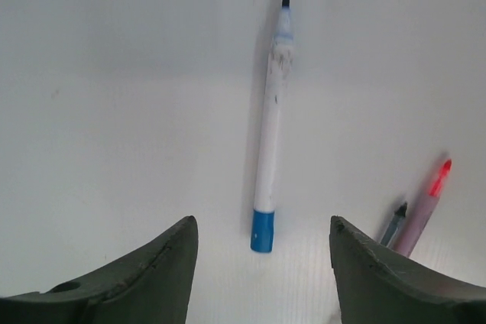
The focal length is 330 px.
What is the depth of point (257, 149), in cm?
22.4
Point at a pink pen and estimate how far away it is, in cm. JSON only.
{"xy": [416, 221], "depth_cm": 22.6}
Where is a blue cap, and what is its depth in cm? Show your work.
Position in the image: (264, 218)
Opposite edges: (260, 252), (264, 212)
Size in pixels = √((264 - 260)² + (252 - 212)²) = 40 px
Actual size ≈ 3.0 cm
Distance = focal length × actual size / size in pixels = 330 × 3.0 / 40 = 24.8 cm
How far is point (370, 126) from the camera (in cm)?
21.4
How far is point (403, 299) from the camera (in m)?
0.068
